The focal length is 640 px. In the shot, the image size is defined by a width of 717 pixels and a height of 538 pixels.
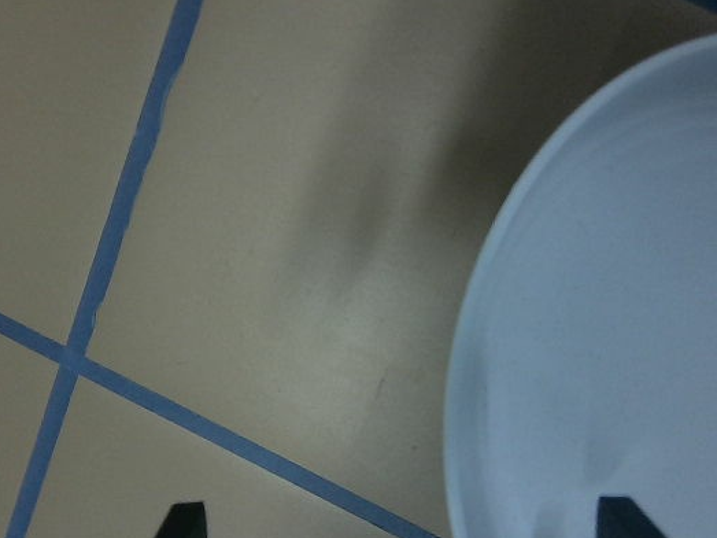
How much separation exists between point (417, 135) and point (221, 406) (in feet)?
0.470

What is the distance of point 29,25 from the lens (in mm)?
250

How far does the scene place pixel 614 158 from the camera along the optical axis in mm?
214

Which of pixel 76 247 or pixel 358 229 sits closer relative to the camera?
pixel 358 229

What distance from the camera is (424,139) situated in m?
0.237

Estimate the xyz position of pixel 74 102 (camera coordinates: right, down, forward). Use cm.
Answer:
(-11.4, -6.7, 25.5)

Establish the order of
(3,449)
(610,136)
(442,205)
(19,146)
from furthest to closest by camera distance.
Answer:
(3,449) → (19,146) → (442,205) → (610,136)

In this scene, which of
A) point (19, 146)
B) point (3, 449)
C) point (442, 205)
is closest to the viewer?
point (442, 205)

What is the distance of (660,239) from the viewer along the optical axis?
8.72 inches

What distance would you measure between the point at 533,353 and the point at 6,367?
235 millimetres

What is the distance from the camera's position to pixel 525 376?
0.760ft

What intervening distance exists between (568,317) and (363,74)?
11.5 centimetres

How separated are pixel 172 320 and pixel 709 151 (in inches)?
8.39

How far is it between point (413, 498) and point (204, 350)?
0.110 m

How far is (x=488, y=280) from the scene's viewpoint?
225 mm

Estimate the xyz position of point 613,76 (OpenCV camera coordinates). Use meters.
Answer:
(0.088, -0.066, 0.222)

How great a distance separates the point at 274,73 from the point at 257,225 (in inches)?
2.31

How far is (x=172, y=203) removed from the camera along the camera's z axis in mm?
259

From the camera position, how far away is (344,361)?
26.3cm

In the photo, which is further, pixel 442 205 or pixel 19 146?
pixel 19 146

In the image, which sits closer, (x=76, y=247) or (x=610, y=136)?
(x=610, y=136)

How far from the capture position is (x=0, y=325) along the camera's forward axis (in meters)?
0.286

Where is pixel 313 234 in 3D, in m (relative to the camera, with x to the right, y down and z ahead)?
(-0.018, -0.014, 0.252)
